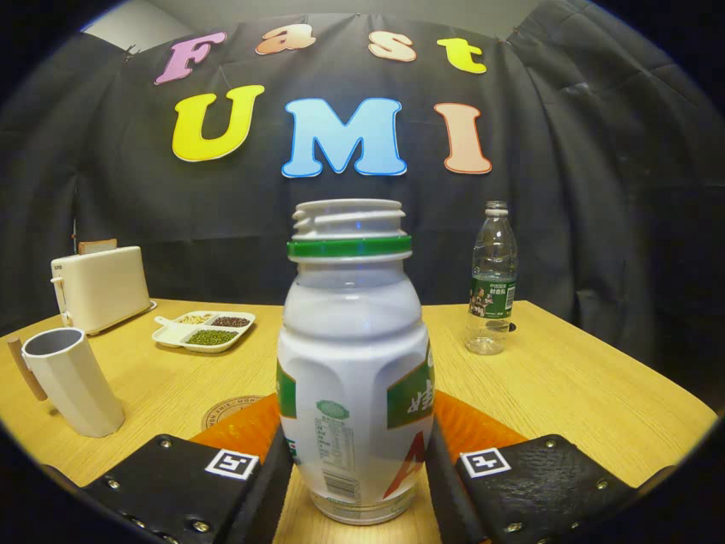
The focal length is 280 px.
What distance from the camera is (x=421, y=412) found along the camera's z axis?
0.084 meters

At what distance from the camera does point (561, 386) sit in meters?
0.229

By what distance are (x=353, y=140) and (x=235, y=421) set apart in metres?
0.816

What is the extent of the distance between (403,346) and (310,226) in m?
0.049

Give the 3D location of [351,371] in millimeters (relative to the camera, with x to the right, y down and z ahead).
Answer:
(-3, 32, 74)

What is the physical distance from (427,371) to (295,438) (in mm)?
57

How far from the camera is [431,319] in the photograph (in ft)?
1.643

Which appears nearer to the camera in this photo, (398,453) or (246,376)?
(398,453)

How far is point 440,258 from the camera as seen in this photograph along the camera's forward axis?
783mm

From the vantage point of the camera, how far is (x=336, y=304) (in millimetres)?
78

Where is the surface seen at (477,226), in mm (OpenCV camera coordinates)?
(341, -155, 779)

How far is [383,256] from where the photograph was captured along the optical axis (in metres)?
0.079

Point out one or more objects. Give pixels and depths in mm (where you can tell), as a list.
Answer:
- cream toaster [102, 288]
- wooden table [578, 388]: 216 mm
- round brown coaster [229, 408]
- white plastic bottle [356, 361]: 74 mm
- pale cup [72, 378]
- clear water bottle [492, 285]

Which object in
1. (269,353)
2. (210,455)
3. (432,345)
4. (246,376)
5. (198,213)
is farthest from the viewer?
(198,213)

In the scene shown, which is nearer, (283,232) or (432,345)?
(432,345)

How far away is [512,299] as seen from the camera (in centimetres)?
33.4

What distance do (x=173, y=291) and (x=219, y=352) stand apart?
583mm

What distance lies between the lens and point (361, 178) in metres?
0.746
